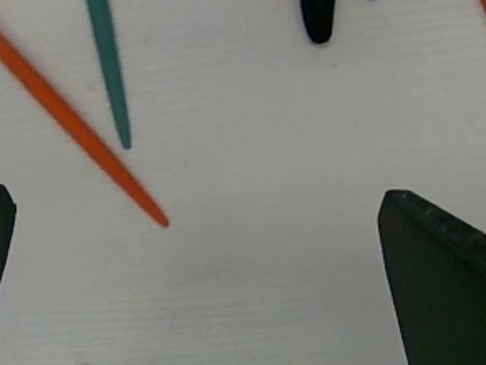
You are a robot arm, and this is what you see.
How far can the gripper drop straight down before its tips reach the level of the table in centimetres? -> 12.3cm
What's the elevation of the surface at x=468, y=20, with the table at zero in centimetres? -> 0.0cm
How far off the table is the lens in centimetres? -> 26.9cm
